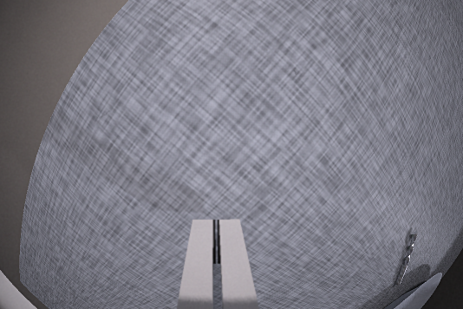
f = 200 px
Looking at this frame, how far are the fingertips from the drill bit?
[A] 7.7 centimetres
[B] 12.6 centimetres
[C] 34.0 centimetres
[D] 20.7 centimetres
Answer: D
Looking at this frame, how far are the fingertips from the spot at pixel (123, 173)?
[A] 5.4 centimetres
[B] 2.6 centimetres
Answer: A
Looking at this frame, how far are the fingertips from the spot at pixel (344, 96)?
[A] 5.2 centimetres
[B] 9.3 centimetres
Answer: B
